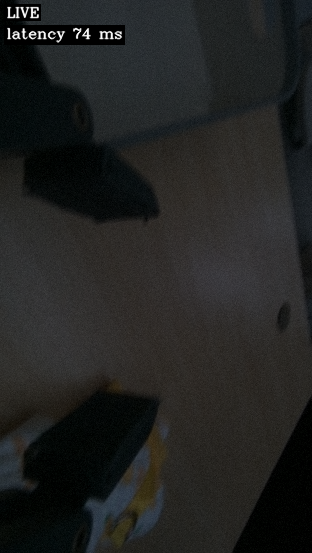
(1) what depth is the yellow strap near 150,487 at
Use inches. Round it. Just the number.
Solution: 8
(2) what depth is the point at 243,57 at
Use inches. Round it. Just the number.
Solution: 10
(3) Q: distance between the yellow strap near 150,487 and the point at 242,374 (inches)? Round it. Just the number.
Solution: 9
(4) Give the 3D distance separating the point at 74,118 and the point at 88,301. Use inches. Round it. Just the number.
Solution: 7
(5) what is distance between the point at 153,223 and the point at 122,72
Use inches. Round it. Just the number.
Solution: 5
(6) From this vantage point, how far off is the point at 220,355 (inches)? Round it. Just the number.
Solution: 14
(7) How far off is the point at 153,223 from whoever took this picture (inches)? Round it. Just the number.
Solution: 11
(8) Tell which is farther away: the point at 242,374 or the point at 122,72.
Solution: point at 242,374
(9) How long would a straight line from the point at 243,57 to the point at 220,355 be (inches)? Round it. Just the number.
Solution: 13
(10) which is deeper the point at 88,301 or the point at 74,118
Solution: point at 88,301
